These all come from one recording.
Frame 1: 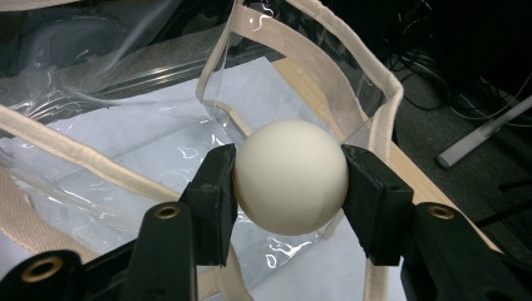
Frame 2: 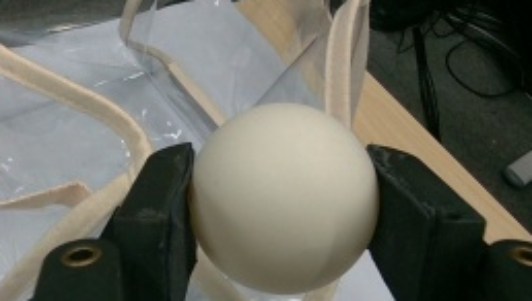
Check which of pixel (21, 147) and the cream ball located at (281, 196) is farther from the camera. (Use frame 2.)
Pixel (21, 147).
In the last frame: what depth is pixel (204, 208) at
8.4 cm.
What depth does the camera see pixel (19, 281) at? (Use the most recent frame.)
16.3 cm.
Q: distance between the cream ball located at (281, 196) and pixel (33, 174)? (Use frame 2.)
30.0 cm.
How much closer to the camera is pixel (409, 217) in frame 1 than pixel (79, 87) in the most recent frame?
8.7 cm.
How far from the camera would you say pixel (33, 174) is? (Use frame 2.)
32.3 cm.
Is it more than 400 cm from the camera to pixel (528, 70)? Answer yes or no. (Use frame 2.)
No.
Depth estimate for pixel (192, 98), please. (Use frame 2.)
39.2 cm.
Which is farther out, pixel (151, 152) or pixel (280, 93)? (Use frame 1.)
Pixel (280, 93).
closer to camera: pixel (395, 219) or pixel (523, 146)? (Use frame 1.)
Pixel (395, 219).
